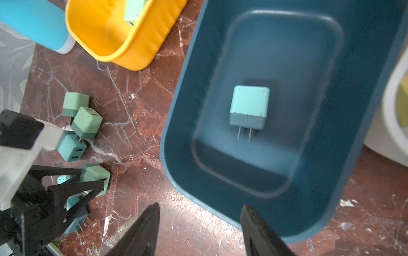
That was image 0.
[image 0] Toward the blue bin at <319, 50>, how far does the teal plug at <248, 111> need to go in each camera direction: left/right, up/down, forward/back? 3.3 inches right, then 2.6 inches up, then 0.1 inches forward
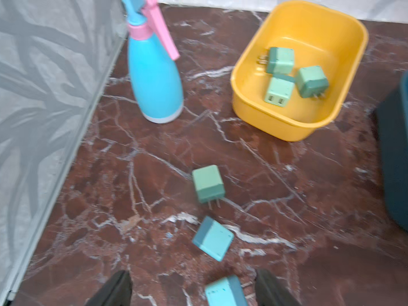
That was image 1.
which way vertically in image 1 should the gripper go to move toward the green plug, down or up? up
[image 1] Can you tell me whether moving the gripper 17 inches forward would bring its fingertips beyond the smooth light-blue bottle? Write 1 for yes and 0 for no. 1
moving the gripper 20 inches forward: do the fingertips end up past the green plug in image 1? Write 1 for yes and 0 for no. 1
